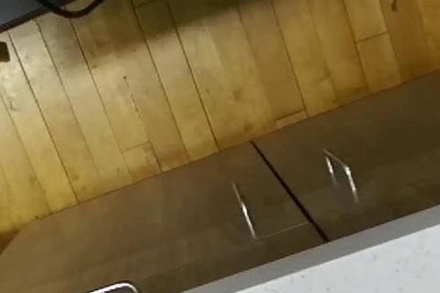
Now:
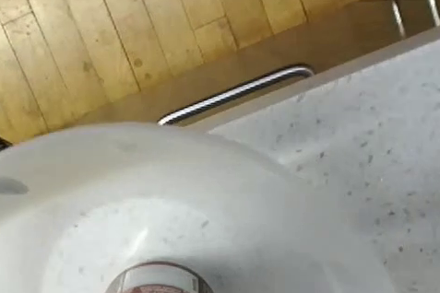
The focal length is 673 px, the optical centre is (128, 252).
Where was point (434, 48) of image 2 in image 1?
out of view
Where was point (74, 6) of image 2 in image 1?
[20, 130]
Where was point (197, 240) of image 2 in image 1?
out of view
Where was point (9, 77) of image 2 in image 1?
out of view
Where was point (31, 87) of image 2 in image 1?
out of view
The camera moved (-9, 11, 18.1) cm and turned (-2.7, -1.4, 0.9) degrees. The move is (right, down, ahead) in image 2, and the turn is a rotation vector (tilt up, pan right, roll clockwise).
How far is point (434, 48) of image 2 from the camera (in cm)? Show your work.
Same point in image 1: out of view, so can't triangulate
Depth: about 28.0 cm
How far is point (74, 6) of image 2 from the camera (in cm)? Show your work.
Same point in image 1: (20, 130)
Lens distortion: small
Corrected for the turn = (20, 130) rotated by (2.7, 1.4, -0.9) degrees = (34, 99)
Shift in y = 99 - 6 = 93 px
Pixels from centre = 99 - 252 = -153 px
Depth = (focal length * move down - pixels from centre * move ahead) / shift = (673 * 11 - (-153) * 18.1) / 93 = (7403 - (-2769.3)) / 93 = 10172.3 / 93 = 109.4 cm
